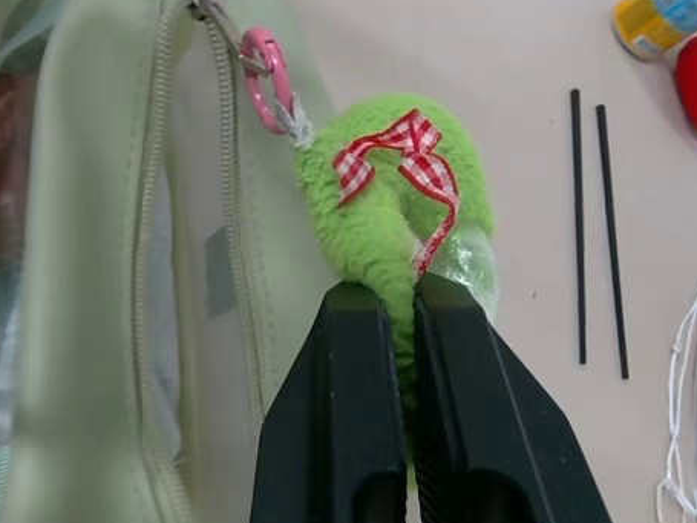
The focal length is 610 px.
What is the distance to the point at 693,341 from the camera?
46.7cm

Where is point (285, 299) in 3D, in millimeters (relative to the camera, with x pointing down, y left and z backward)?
(7, 12, -115)

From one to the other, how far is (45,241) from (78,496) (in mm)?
43

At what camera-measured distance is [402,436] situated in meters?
0.065

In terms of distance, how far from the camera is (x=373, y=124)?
0.341 feet

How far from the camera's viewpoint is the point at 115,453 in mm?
106

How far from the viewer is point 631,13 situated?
1.772 feet

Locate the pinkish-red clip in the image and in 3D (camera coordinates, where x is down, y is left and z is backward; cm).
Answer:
[264, 80], at (-3.7, 1.7, -12.0)

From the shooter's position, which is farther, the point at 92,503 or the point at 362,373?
the point at 92,503

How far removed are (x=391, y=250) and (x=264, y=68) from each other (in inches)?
1.96

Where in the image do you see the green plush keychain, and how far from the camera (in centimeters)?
(392, 203), 9.8 centimeters

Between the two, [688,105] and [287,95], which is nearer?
[287,95]

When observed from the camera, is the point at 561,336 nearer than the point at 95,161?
No

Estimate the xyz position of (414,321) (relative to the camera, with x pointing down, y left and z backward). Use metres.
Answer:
(0.008, -0.009, -0.086)

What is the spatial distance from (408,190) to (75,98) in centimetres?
6.5

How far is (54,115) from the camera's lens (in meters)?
0.108

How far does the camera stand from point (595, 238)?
0.453m

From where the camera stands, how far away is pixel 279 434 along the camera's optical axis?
67 mm

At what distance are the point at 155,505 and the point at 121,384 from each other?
22 mm
